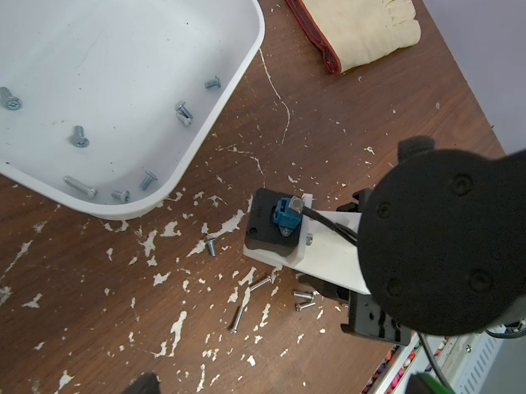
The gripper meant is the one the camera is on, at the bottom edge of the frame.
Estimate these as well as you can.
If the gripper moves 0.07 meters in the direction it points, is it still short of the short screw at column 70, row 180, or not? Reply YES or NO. YES.
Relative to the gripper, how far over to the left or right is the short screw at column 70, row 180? Left by 0.166 meters.
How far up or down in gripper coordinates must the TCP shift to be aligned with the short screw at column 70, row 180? Up by 0.023 meters.
